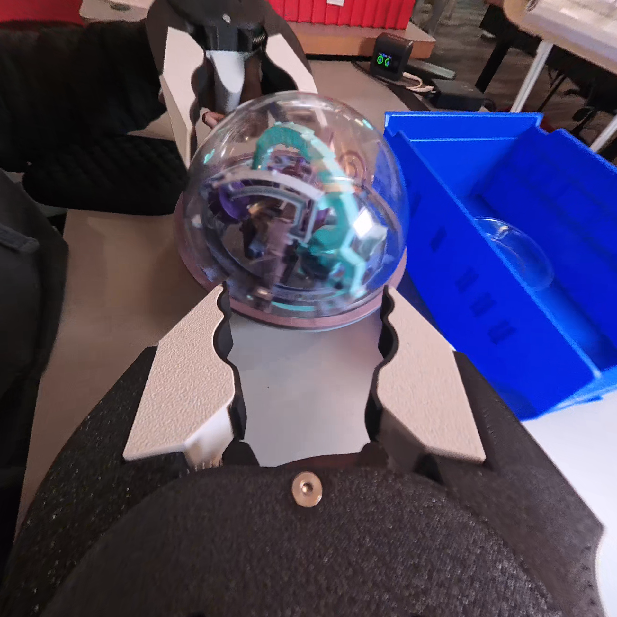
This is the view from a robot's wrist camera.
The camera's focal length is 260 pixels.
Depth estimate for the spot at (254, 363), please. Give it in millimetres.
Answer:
219 millimetres.
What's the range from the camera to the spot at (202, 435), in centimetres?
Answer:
Estimated at 6.3 centimetres.
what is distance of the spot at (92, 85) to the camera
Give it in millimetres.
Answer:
That's 269 millimetres.
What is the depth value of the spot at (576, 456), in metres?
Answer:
I'd estimate 0.212 metres.
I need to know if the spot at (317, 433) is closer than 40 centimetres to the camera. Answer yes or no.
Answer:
Yes
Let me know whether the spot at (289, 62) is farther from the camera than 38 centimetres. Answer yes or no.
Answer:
No
